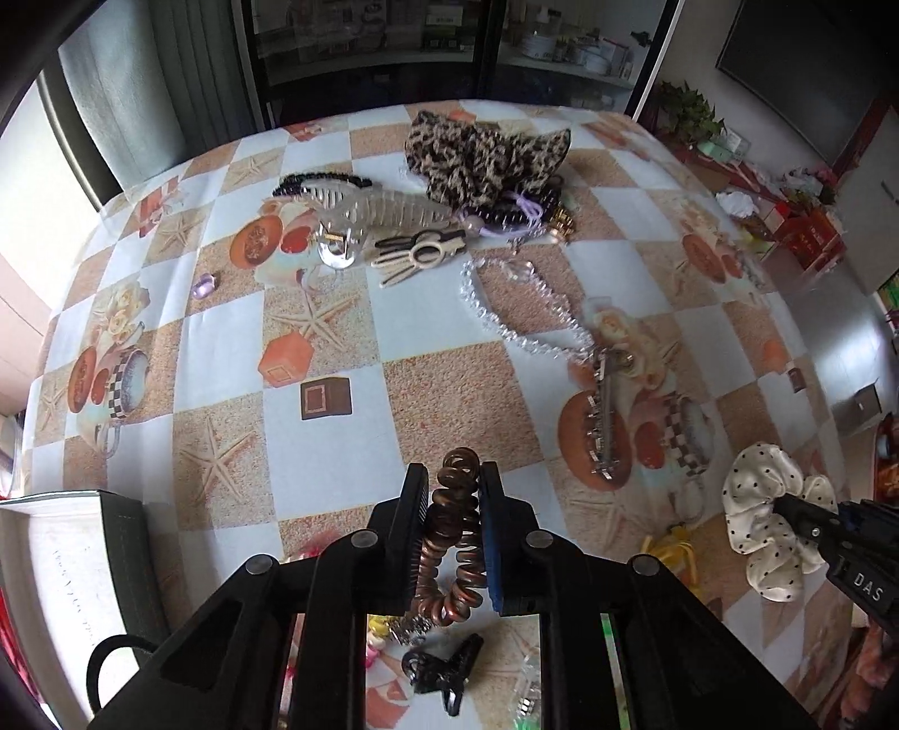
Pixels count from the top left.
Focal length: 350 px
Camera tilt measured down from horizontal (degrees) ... 64
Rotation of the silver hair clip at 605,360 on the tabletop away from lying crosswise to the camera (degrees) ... 70
